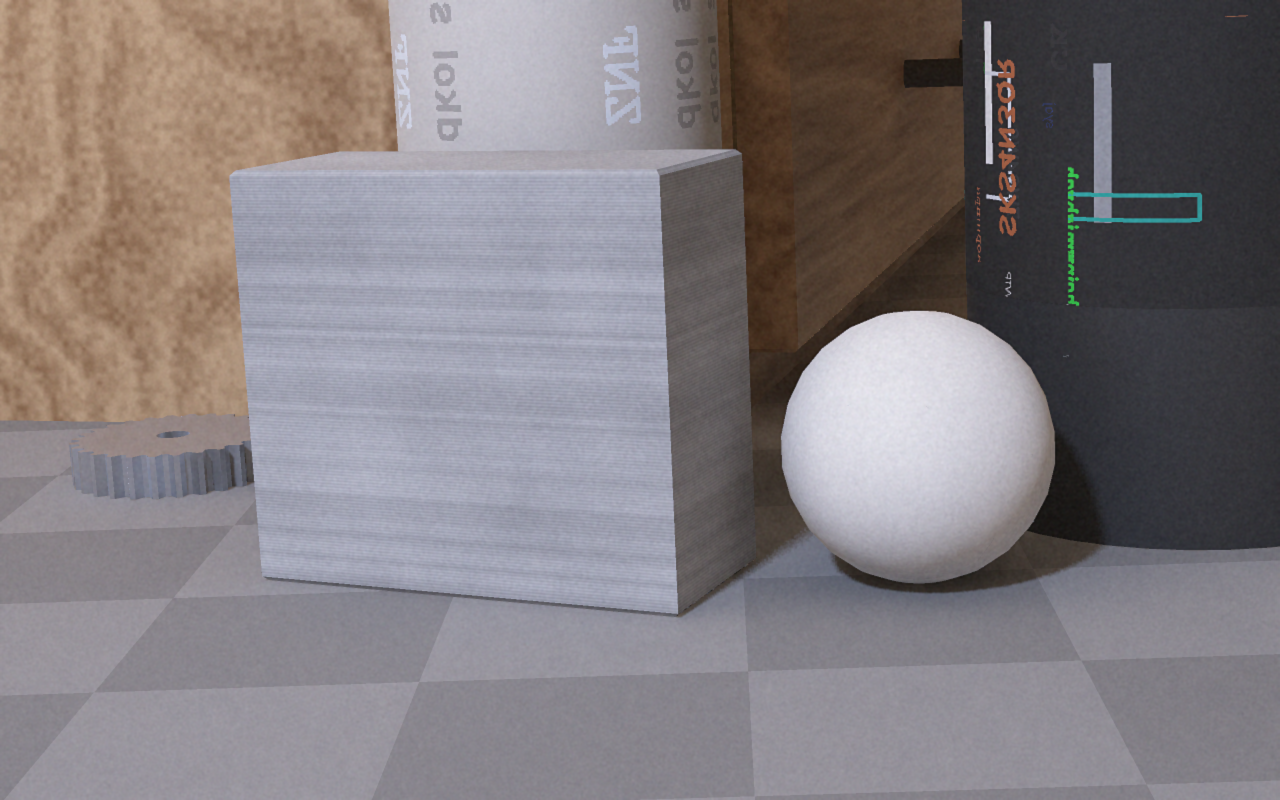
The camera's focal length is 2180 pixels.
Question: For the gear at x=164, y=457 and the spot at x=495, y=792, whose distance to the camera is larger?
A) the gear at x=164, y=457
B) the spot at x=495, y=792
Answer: A

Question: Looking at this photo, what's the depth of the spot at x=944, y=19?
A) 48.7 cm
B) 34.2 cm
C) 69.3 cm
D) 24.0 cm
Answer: C

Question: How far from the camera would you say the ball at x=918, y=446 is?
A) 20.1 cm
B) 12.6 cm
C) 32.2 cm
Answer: C

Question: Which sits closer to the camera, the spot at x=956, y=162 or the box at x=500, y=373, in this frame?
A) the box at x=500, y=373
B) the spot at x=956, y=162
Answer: A

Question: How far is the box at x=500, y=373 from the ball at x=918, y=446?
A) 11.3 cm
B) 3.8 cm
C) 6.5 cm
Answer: C

